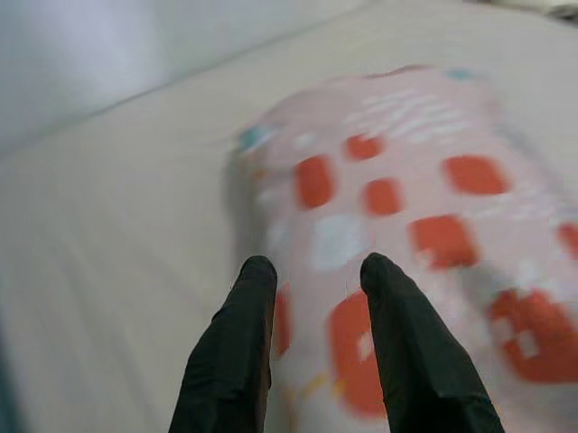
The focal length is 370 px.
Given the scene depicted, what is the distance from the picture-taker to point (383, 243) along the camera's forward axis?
30.3 cm

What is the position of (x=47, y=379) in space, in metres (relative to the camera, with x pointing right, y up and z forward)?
(-0.265, -0.176, 0.406)

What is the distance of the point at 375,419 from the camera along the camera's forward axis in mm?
243

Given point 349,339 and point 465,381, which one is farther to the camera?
point 349,339

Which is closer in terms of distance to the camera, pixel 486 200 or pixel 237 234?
pixel 486 200

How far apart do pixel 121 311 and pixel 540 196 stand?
45.0 centimetres

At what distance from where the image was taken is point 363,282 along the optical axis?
10.4 centimetres

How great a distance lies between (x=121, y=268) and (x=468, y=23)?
33.50 inches

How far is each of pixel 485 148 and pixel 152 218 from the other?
42.5 cm

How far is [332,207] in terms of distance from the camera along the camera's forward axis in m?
0.34

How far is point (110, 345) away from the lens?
42.2 centimetres

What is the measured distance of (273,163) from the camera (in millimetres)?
424

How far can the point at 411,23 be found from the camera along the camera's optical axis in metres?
0.82

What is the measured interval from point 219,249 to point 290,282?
7.80 inches

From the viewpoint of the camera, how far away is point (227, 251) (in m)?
0.48

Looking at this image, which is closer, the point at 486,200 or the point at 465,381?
the point at 465,381

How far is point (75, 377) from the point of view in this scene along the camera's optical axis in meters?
0.40

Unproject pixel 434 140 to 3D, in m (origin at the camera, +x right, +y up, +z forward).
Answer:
(0.140, 0.076, 0.364)

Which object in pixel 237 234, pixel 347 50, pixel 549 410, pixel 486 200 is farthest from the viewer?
pixel 347 50

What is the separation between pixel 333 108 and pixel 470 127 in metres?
0.15

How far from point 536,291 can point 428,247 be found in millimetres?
76

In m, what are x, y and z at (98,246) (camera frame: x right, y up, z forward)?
(-0.263, -0.040, 0.510)

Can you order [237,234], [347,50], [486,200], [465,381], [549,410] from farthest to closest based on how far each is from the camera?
[347,50], [237,234], [486,200], [549,410], [465,381]
